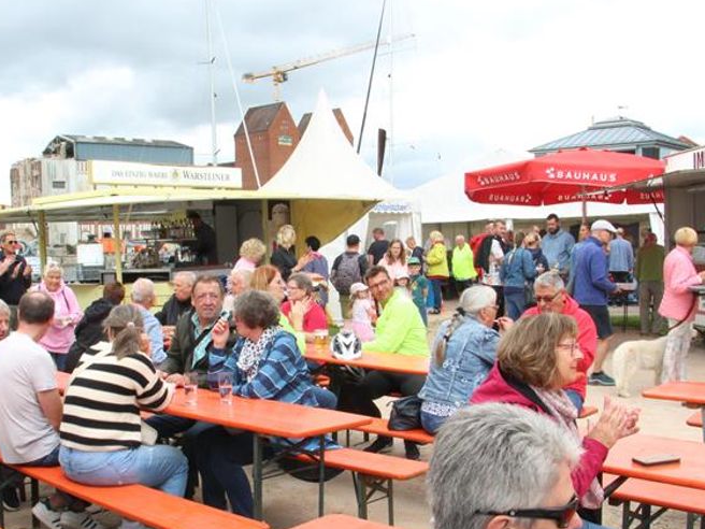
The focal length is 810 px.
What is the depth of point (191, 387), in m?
4.609
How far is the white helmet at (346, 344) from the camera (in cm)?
592.6
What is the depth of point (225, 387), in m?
4.391
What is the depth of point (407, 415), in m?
4.891
